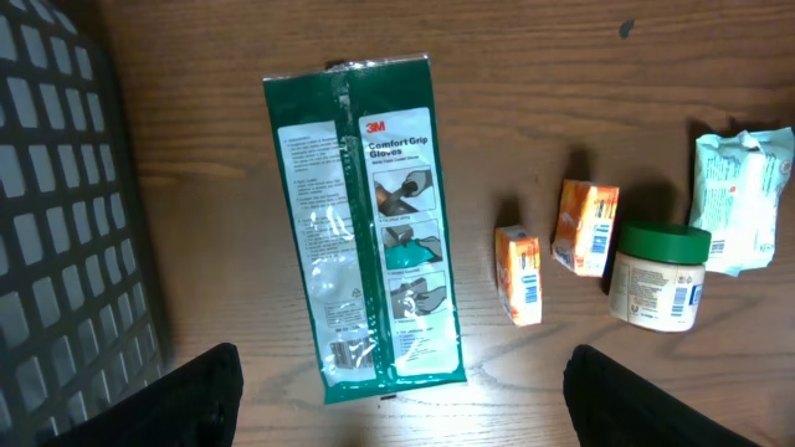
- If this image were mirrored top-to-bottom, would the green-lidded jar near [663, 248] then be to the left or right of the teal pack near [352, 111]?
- Right.
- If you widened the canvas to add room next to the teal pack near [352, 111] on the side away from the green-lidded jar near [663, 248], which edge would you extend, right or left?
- Left.
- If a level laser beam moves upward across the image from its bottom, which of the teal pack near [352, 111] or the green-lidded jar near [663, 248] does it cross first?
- The green-lidded jar.
